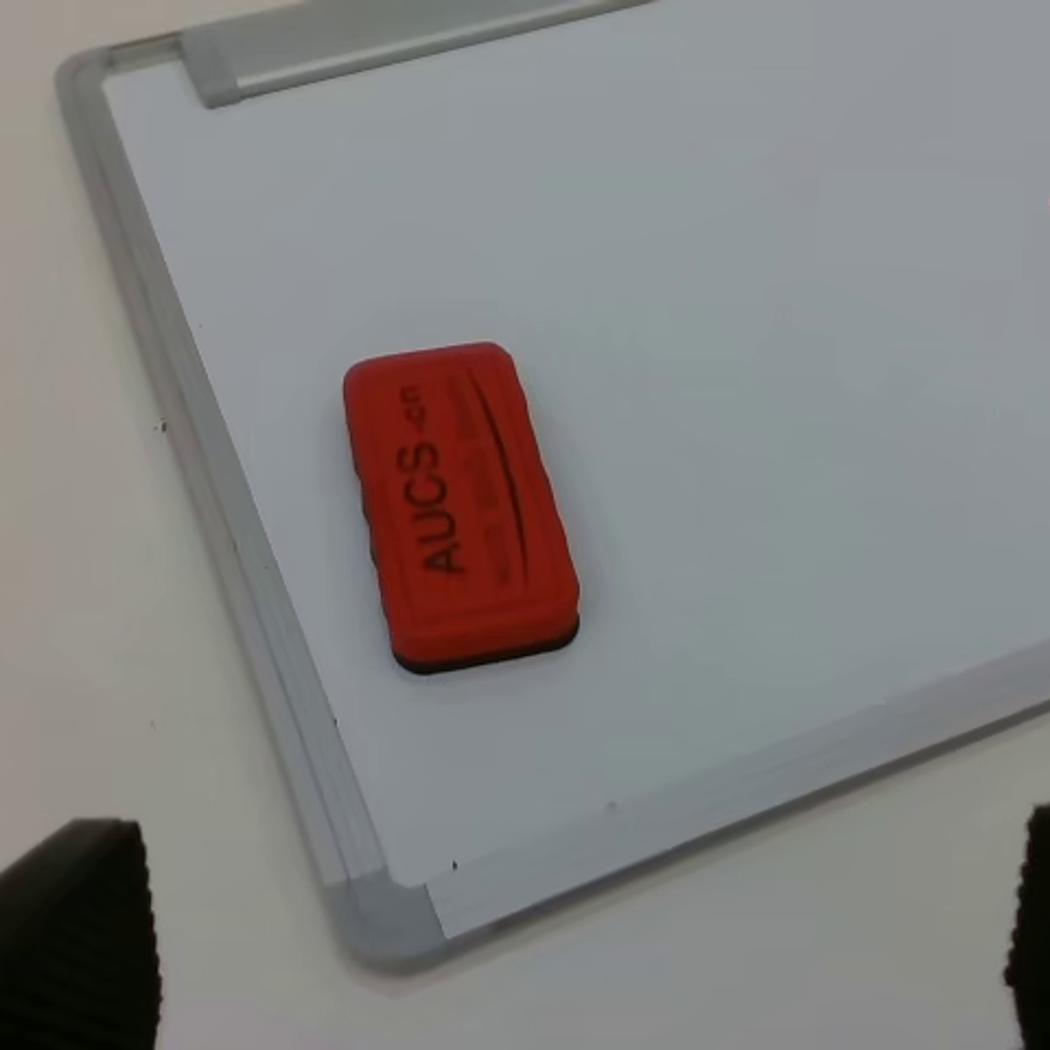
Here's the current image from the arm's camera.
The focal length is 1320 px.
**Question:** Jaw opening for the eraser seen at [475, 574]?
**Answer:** 4.6 cm

